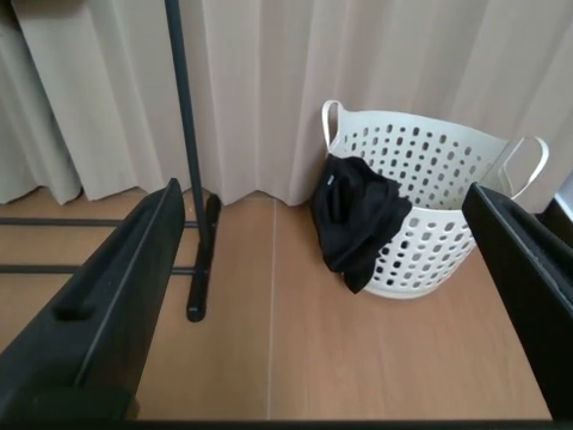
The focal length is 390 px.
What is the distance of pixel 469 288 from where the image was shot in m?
1.02

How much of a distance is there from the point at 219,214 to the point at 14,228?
554 mm

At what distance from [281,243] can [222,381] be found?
413 mm

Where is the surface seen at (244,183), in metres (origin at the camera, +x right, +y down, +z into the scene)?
(-0.125, -0.094, 1.163)

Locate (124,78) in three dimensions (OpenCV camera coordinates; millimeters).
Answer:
(-375, -317, 910)

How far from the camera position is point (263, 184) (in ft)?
3.94

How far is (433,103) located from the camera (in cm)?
98.9

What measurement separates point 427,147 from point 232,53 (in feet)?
1.84

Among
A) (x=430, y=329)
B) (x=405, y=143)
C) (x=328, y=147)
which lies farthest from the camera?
(x=405, y=143)

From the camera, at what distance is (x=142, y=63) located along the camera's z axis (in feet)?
2.92

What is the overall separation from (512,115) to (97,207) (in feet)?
3.83

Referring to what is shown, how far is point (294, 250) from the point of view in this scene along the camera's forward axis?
1084 millimetres

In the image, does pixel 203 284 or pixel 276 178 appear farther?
pixel 276 178

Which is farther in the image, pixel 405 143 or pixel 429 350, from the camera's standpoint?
pixel 405 143

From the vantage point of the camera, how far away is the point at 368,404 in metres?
0.79

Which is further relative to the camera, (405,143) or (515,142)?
(405,143)

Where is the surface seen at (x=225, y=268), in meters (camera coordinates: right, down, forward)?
(-0.160, 0.138, 1.025)

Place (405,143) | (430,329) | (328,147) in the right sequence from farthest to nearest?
(405,143)
(430,329)
(328,147)

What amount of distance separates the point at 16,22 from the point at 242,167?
597 millimetres

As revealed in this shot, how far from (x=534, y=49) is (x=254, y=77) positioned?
0.65 metres

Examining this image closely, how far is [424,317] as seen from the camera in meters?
0.95

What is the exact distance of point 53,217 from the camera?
1.11 metres

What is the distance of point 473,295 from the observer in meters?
1.01
